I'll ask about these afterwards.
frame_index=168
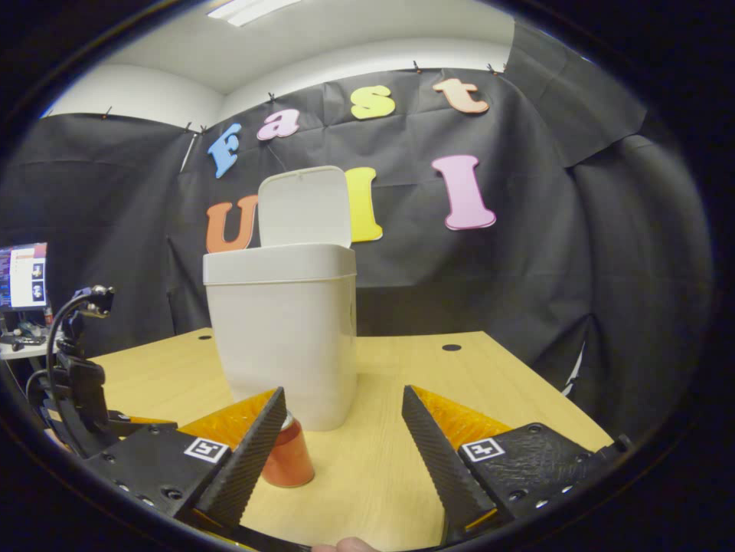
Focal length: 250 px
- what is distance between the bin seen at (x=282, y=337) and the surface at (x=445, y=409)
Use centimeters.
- About 23cm
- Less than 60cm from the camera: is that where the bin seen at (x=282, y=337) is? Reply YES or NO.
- YES
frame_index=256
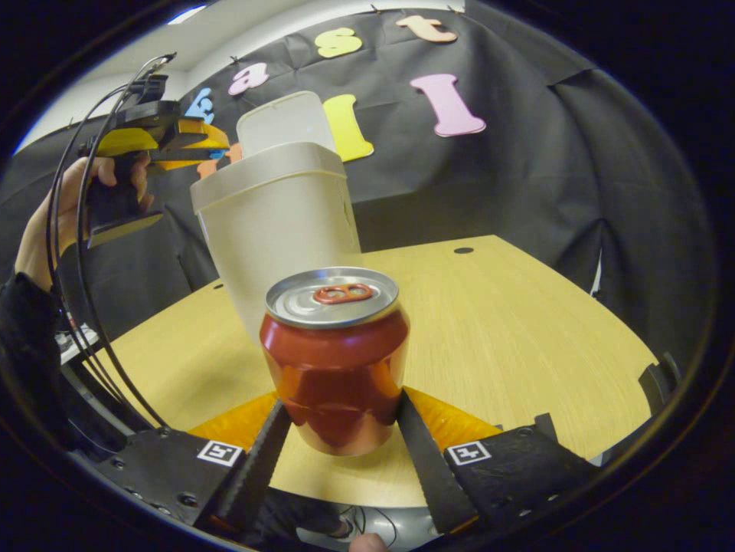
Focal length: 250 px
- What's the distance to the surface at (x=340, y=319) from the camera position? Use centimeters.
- About 8cm
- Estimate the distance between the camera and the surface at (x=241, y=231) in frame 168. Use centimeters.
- About 93cm
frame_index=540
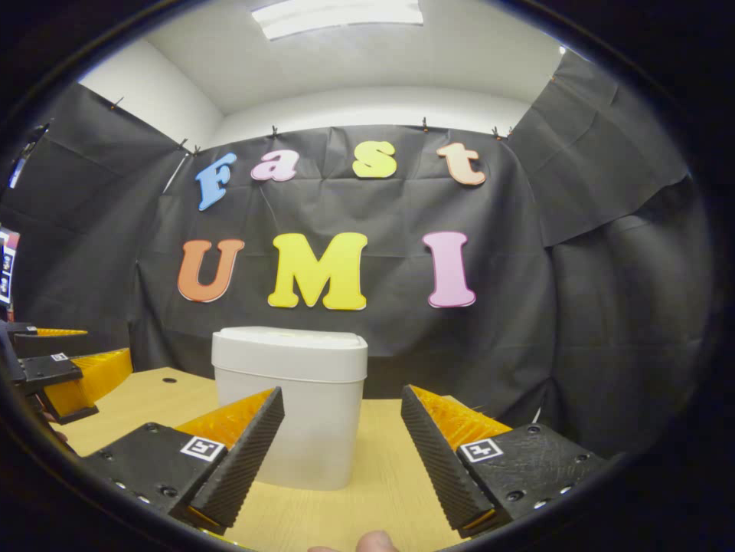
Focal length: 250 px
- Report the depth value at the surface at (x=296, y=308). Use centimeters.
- About 82cm
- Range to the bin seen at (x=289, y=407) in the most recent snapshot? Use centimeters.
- About 24cm
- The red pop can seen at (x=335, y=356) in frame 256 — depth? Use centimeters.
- About 8cm
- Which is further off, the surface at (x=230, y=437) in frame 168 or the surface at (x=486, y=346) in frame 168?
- The surface at (x=486, y=346) in frame 168
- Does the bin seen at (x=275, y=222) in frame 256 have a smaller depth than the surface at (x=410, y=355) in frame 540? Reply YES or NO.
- YES
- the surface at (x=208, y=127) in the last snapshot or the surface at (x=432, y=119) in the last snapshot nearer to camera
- The surface at (x=432, y=119) in the last snapshot
